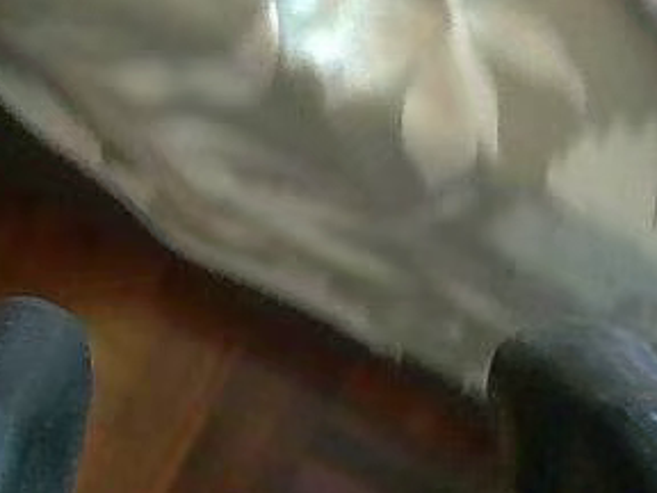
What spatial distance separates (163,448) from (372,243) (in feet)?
1.129

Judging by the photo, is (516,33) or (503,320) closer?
(516,33)

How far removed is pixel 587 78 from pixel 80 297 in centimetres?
45.5

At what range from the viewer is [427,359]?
0.443 metres

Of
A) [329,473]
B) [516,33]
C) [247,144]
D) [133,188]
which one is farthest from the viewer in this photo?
[329,473]

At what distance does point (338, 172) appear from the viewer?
12.25 inches

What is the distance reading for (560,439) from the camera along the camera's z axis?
88 mm

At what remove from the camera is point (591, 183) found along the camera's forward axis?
283 millimetres

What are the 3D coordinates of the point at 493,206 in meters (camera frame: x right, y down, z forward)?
(0.051, -0.012, 0.296)

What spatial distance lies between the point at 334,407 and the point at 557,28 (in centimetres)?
42.6

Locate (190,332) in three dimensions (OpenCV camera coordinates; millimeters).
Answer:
(-99, 61, 650)

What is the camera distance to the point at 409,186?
0.987 feet

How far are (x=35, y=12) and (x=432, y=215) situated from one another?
14.9 centimetres

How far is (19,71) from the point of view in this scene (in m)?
0.368

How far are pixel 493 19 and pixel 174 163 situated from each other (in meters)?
0.140

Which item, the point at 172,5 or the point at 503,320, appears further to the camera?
the point at 503,320

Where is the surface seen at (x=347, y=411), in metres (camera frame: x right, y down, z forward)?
(0.012, 0.117, 0.654)

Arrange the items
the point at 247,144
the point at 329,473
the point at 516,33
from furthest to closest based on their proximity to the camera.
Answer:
the point at 329,473 → the point at 247,144 → the point at 516,33

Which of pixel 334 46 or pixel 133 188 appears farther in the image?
pixel 133 188

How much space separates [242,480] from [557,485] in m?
0.570

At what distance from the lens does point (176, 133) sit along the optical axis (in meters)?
0.334

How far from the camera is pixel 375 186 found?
1.012ft

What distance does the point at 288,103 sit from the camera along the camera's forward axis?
0.956 feet
